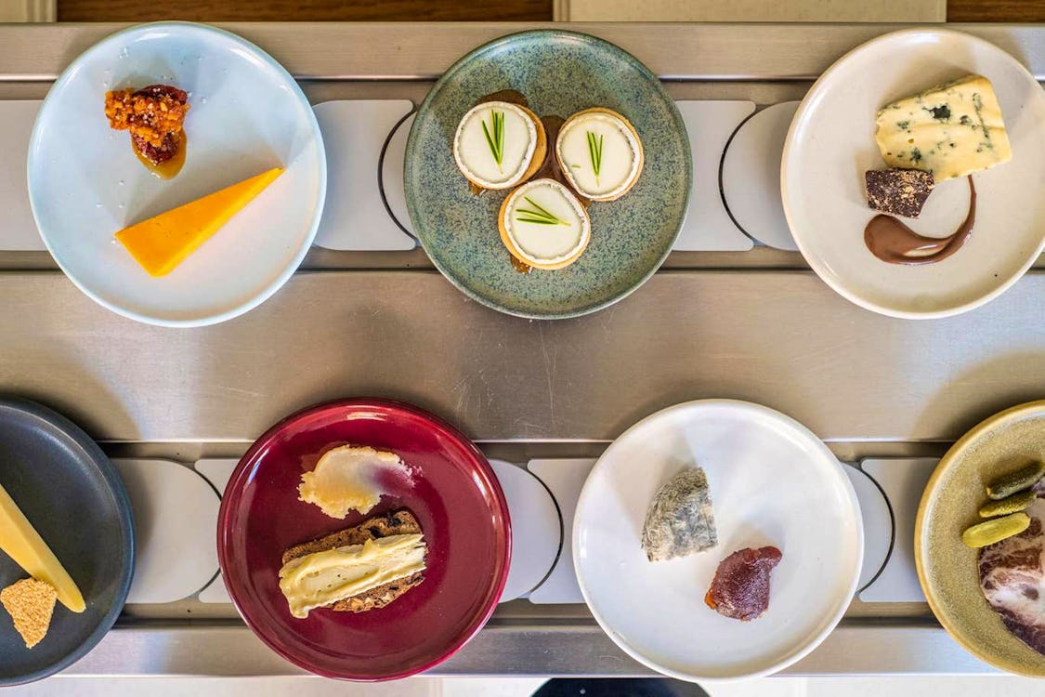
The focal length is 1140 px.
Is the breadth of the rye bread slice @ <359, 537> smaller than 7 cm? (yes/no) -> yes
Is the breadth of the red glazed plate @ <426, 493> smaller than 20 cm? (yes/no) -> yes
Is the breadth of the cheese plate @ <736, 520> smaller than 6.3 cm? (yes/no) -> no
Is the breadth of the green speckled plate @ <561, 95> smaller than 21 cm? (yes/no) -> yes
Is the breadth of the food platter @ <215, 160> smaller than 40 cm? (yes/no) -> yes
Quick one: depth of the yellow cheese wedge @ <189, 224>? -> I'd say 60.0 cm.
